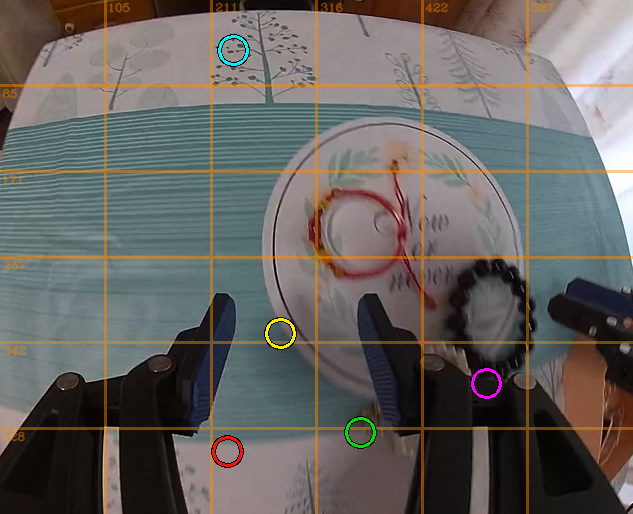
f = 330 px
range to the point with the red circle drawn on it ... 6.6 inches
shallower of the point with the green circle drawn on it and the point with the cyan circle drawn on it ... the point with the green circle drawn on it
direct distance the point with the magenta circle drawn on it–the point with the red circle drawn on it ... 6.3 inches
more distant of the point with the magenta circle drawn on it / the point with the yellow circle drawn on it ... the point with the yellow circle drawn on it
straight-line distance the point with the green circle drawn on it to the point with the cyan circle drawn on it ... 12.0 inches
